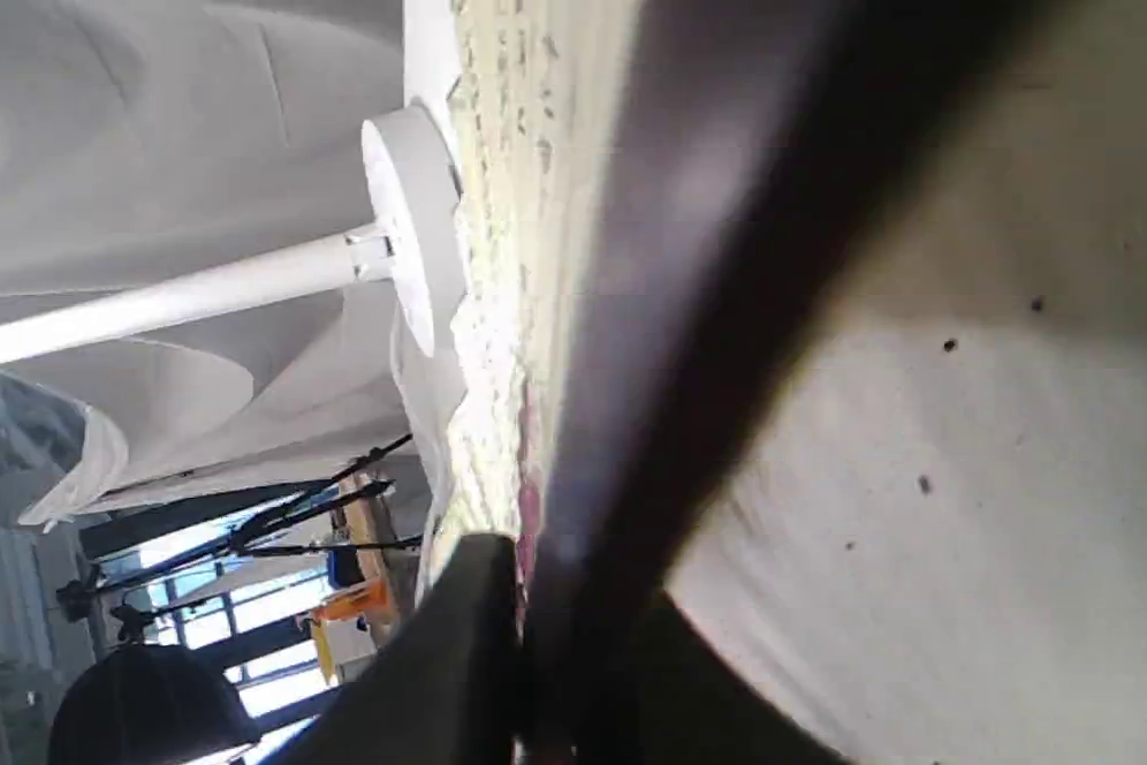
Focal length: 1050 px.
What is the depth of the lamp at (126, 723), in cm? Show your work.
Physical span ≈ 74.4 cm
Edge pixels: (49, 756), (227, 681)
Apparent span = √((227 − 49)² + (756 − 681)²) = 193 px
Depth = focal length × physical span / apparent span = 1050 × 74.4 / 193 = 404.8 cm
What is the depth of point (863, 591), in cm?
24.5
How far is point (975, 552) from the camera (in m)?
0.198
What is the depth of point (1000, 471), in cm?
18.4
